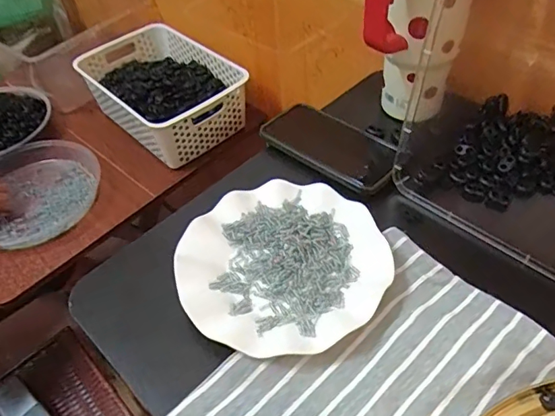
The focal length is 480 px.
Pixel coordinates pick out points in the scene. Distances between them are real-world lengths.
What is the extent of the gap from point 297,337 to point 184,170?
554 millimetres

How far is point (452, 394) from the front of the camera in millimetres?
354

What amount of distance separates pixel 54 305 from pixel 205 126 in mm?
568

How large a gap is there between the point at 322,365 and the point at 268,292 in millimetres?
79

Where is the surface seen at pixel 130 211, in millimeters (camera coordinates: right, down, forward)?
(-246, 5, 800)

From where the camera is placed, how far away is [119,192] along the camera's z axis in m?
0.82

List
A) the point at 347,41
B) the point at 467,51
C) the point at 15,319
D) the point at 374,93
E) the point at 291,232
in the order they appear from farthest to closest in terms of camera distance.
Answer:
1. the point at 15,319
2. the point at 347,41
3. the point at 374,93
4. the point at 467,51
5. the point at 291,232

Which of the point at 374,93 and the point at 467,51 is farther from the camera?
the point at 374,93

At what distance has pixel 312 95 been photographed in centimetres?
79.1

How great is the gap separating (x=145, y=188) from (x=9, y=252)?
0.23 meters

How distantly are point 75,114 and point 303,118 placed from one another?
0.62 meters

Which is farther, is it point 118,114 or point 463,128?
point 118,114

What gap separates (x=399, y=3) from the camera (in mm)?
483

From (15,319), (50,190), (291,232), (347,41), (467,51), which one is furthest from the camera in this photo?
(15,319)

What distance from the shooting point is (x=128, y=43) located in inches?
38.83

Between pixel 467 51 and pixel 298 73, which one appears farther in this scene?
pixel 298 73

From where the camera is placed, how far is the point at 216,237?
45.9cm

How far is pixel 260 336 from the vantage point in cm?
38.6

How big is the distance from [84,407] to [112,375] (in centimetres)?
7.2

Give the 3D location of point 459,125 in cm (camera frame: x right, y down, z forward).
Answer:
(20.4, -9.2, 53.6)

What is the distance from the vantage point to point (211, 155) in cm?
89.6

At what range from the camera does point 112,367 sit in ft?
2.69

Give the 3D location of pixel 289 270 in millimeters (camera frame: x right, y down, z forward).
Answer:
(11, 56, 428)
